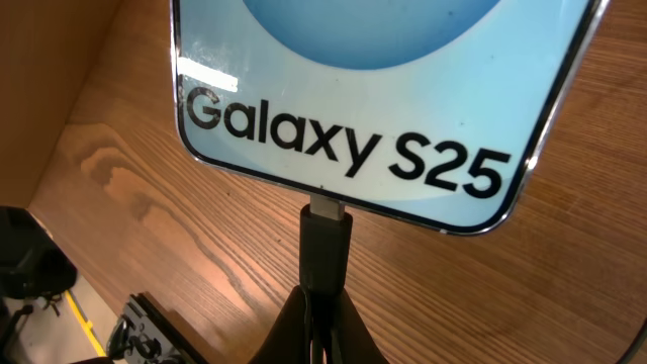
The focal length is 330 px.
Camera-to-point (446, 297) range?
A) 0.31 metres B) 0.22 metres
A
Taking depth into account, what's the distance between point (160, 346) and point (446, 297)?
A) 0.19 metres B) 0.36 metres
B
How far is point (509, 307) from where the picture was taken?
A) 0.54 metres B) 1.01 metres C) 0.15 metres D) 0.29 metres
D
Figure out whether point (264, 95) or point (224, 274) is nearer the camera.
A) point (224, 274) B) point (264, 95)
B
Give me the depth of point (188, 340).
A) 0.14 metres B) 0.30 metres C) 0.21 metres D) 0.43 metres
D
What's nearer the camera in this picture, point (564, 192) or point (160, 346)?
A) point (564, 192) B) point (160, 346)
A
